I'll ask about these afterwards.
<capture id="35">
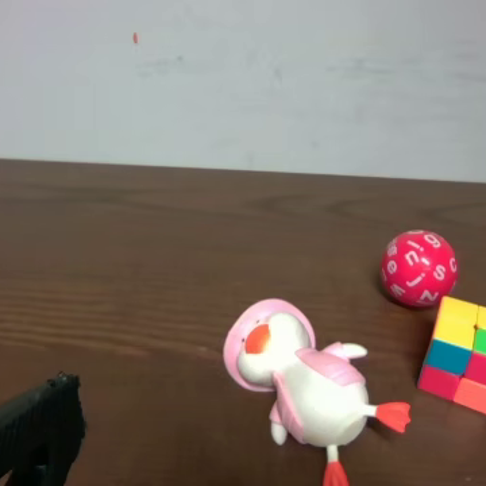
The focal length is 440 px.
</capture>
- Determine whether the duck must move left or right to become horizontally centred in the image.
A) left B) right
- A
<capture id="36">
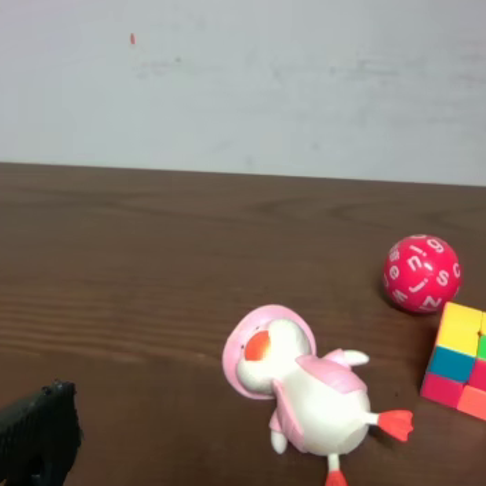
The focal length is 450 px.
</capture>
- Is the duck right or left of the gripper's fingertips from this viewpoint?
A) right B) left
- A
